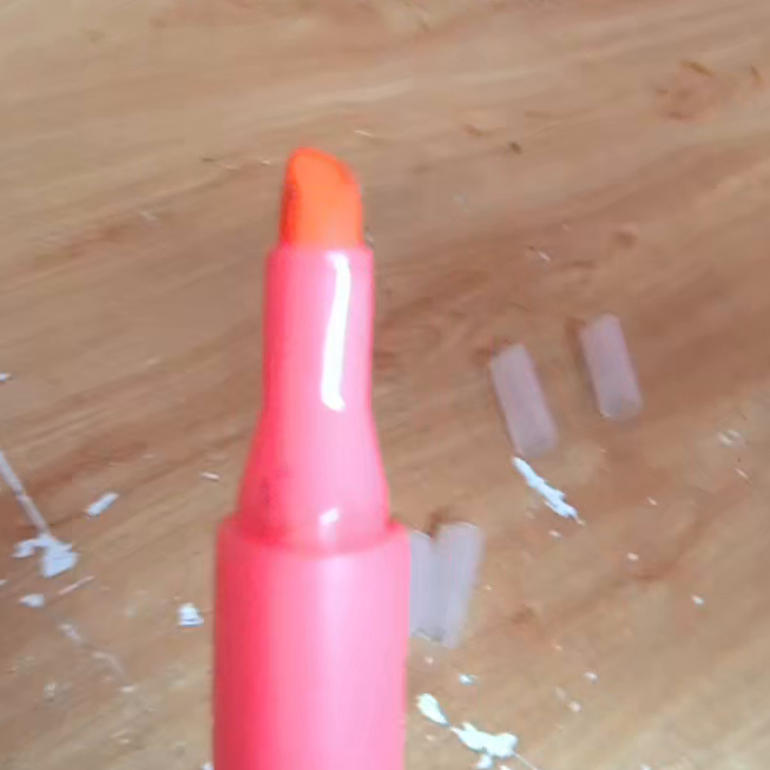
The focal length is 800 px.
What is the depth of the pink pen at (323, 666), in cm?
6.0
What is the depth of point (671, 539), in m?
0.30
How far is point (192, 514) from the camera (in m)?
0.26
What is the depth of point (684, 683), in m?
0.27
